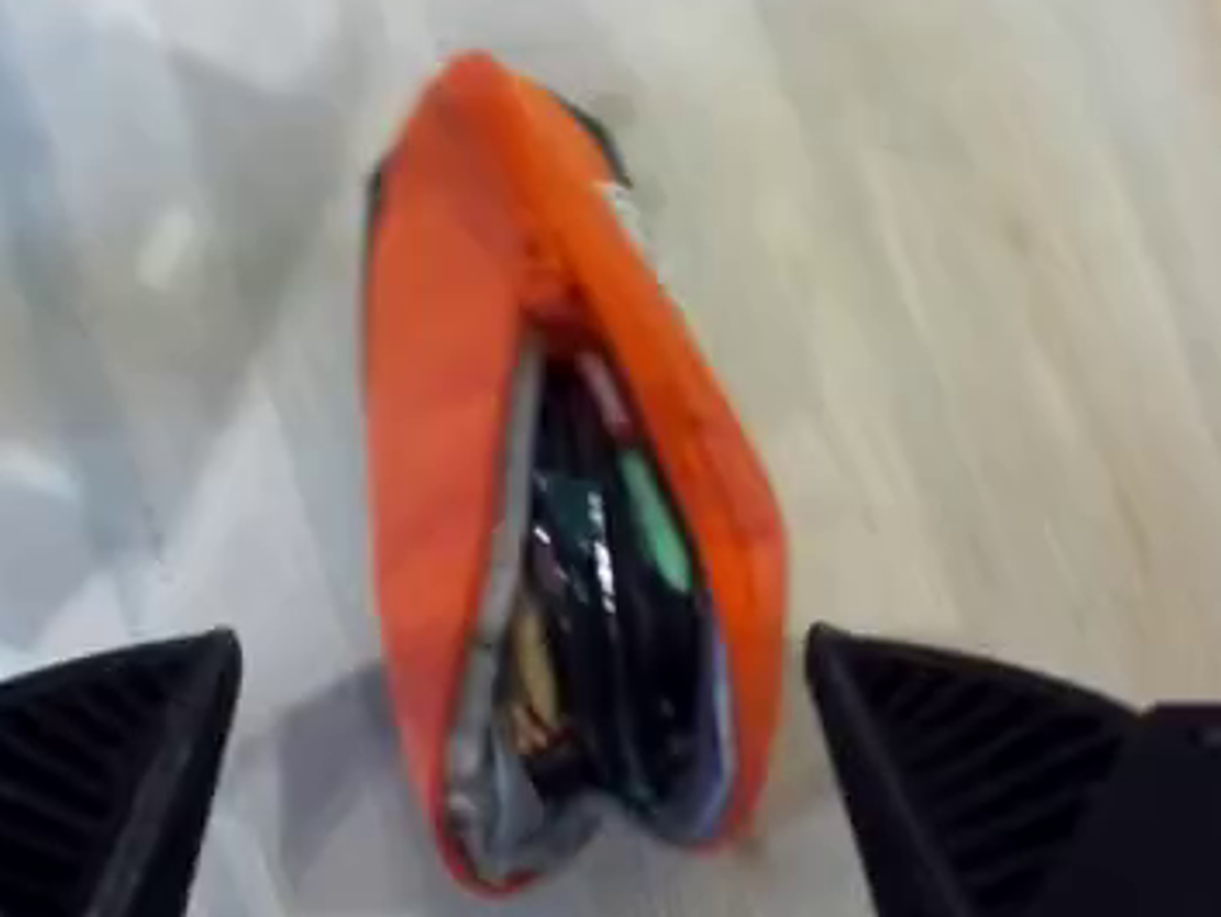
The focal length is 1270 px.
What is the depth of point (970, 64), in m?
0.40
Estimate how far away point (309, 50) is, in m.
0.40
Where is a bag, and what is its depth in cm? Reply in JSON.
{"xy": [579, 524], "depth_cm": 35.7}
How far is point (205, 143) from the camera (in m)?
0.40
